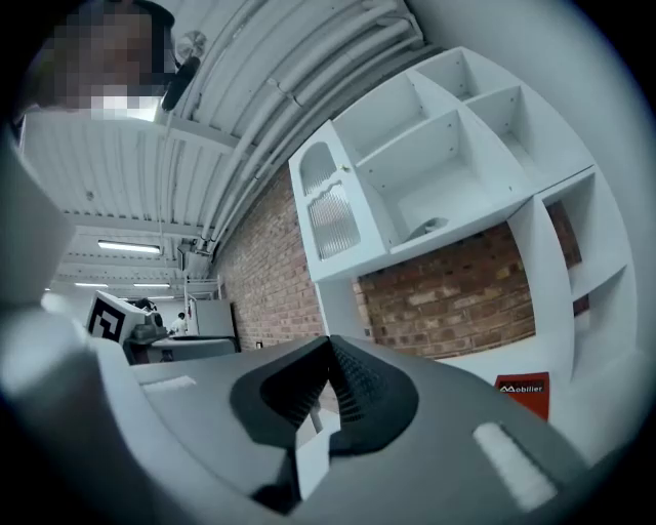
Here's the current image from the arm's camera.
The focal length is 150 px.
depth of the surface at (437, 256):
0.56 m
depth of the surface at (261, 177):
1.46 m
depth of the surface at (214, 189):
1.70 m
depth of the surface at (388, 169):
0.50 m
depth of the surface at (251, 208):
1.75 m
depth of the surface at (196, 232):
2.24 m
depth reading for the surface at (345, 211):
0.49 m
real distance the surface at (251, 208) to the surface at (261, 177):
0.45 m
